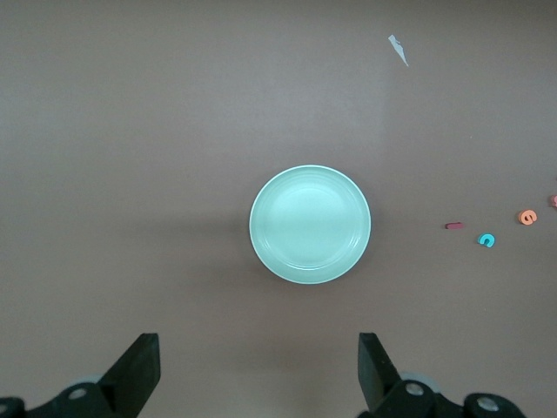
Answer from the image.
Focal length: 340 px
Q: Give the horizontal offset in the image from the fingertips to the green plate @ (310, 223). Report lengths in inches. A rough figure will do.
A: From here, 2 inches to the right.
Q: How far is the green plate @ (310, 223) beyond where the jaws currently end, along the gripper axis in inches? A rough figure will do.
A: About 16 inches along the axis.
